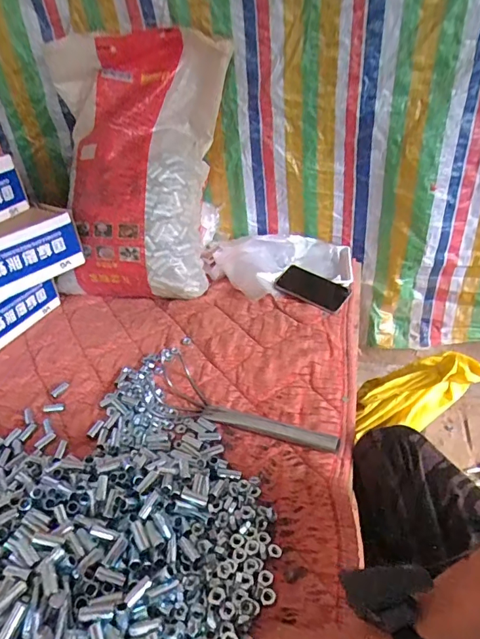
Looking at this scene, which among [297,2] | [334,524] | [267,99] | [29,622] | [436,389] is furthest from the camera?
[436,389]

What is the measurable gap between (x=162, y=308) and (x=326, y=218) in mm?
430

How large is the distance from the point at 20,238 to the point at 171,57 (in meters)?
0.417

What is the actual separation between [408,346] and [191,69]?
32.22 inches

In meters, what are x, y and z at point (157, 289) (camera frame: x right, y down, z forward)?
(-0.171, -0.062, 0.901)

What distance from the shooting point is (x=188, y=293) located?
91.2cm

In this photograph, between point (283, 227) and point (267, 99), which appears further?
point (283, 227)

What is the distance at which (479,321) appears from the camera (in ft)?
3.449

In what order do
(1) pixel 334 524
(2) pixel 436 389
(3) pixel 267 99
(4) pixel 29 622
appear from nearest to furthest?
(4) pixel 29 622
(1) pixel 334 524
(3) pixel 267 99
(2) pixel 436 389

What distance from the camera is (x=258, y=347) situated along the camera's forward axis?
2.661 ft

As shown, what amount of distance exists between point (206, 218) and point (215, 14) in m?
0.391

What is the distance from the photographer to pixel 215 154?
0.916m

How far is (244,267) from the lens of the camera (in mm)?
949

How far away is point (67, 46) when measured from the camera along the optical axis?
0.806m

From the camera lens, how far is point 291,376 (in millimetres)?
744

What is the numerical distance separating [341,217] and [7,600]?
2.942 ft

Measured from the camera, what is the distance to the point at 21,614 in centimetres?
41.0

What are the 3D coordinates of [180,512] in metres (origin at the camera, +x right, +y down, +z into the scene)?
(-0.071, 0.230, 0.520)

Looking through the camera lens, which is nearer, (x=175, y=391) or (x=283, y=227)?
(x=175, y=391)

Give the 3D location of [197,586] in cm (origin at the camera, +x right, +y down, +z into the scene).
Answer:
(-4.6, 28.6, 46.7)

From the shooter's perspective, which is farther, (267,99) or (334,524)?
(267,99)

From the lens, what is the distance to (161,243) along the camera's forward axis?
0.856 metres

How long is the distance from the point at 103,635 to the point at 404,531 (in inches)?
13.82
